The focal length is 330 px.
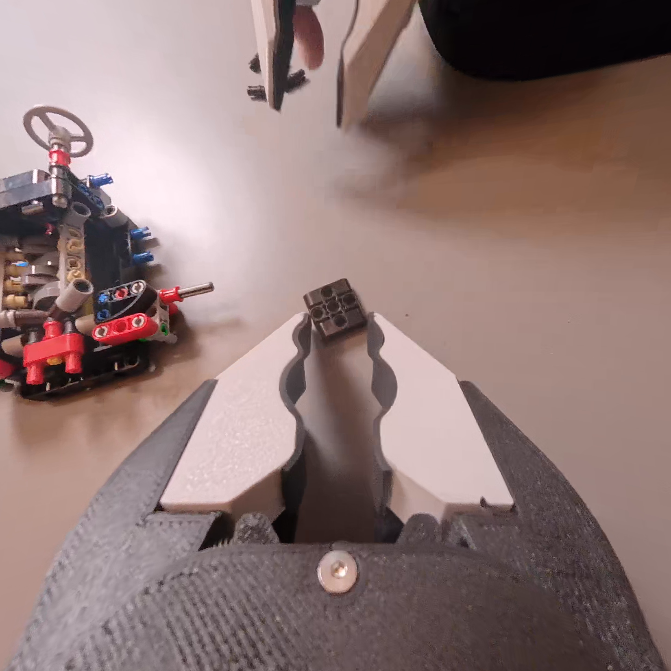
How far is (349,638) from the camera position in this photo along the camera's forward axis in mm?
42

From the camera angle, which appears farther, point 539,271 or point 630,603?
point 539,271

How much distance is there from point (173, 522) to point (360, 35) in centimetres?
17.0

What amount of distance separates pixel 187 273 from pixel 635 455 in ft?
0.72

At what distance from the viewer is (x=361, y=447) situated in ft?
0.46

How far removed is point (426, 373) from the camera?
0.319 feet

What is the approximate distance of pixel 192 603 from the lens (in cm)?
4.5

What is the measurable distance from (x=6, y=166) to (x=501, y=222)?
0.960 feet

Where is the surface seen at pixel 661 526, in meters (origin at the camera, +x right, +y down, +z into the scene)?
(0.124, 0.072, 0.120)

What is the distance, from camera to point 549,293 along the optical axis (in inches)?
6.02

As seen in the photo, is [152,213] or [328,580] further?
[152,213]

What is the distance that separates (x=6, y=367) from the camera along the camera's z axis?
0.14 metres

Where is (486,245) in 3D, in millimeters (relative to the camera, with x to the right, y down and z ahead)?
(75, -44, 164)

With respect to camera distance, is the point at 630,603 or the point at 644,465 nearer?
the point at 630,603

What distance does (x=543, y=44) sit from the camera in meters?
0.18

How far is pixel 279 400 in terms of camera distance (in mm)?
87

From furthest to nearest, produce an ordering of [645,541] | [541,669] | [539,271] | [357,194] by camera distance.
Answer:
[357,194] > [539,271] > [645,541] > [541,669]

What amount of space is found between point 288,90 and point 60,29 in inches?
7.27

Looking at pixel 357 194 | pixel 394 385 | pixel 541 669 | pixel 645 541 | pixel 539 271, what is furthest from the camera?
pixel 357 194

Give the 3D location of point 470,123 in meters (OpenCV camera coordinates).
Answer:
(0.076, -0.119, 0.188)

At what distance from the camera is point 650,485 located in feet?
0.41

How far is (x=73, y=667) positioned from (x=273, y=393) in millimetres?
58

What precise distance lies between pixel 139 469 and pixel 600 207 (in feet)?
0.72
